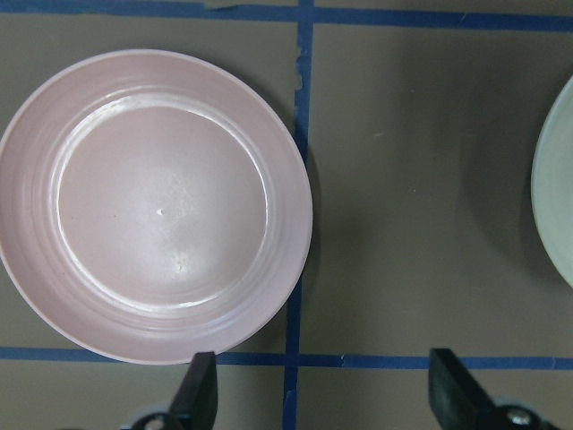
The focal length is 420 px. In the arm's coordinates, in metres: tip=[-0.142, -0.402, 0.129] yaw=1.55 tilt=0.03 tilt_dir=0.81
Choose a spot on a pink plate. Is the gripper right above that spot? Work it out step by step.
Pink plate: pixel (156, 210)
Where the gripper would land: (303, 270)
Offset right in the picture ≈ -0.101 m
Offset up in the picture ≈ 0.047 m
Picture right, in the arm's axes = (cos(yaw), sin(yaw)) = (cos(1.55), sin(1.55)) = (0.021, 1.000)
Picture up, in the arm's axes = (-sin(yaw), cos(yaw)) = (-1.000, 0.021)
Move = offset right × picture right + offset up × picture up = -0.101 × (0.021, 1.000) + 0.047 × (-1.000, 0.021) = (-0.049, -0.100) m
Goal = tip + move = (-0.142, -0.402) + (-0.049, -0.100) = (-0.191, -0.502) m
Length of the move = √((-0.049)² + (-0.100)²) = 0.111 m
Lined up (within 0.02 m)? 0.111 ≥ 0.02, so no
